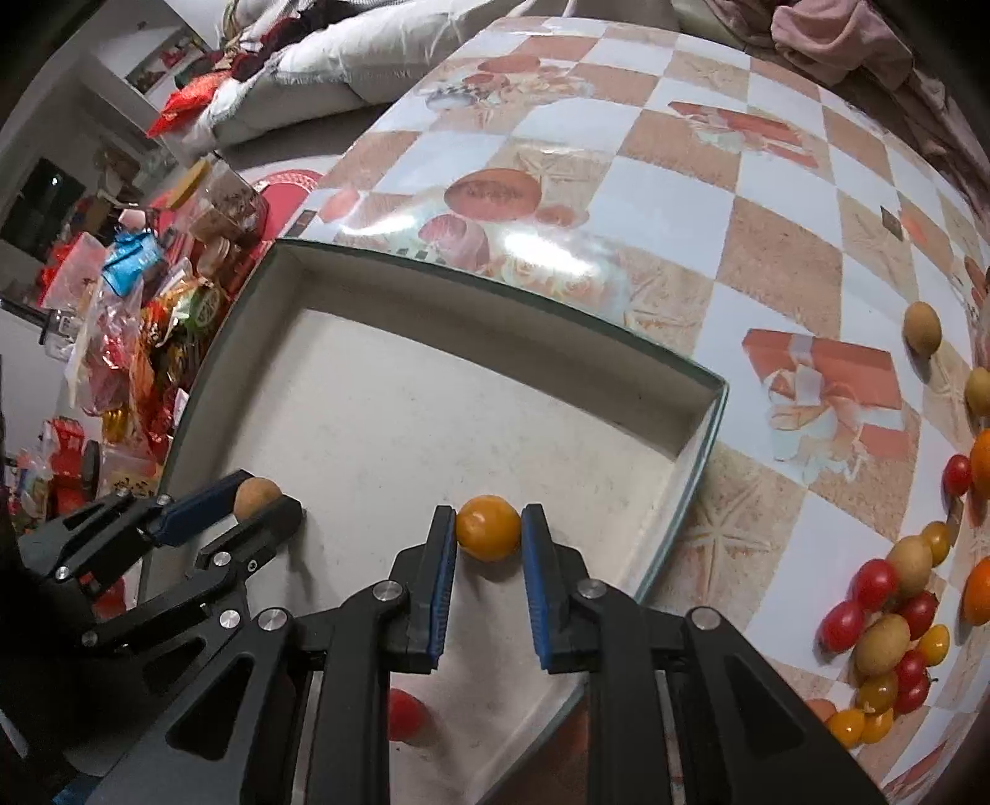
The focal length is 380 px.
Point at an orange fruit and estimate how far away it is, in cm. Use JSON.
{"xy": [487, 527], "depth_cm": 11.3}
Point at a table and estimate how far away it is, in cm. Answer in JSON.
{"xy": [774, 205], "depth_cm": 12.6}
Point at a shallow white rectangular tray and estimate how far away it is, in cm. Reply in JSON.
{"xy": [495, 298], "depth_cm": 12.2}
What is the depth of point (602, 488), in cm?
12.4
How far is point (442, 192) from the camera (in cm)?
17.6
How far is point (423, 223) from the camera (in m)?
0.174
